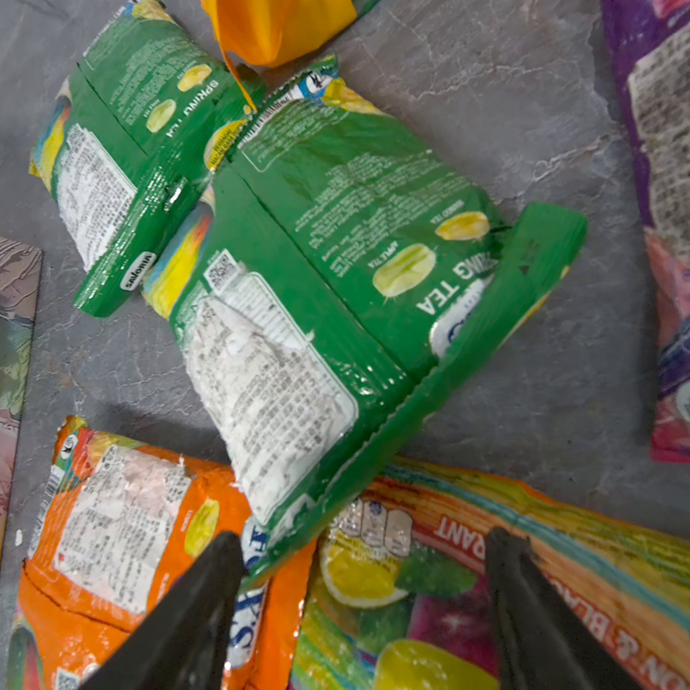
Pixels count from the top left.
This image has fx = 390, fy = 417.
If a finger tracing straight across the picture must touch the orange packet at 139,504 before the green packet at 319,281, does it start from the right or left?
Left

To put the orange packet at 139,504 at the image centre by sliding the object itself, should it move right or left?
Right

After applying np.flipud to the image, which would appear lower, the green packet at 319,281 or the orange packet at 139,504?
The green packet

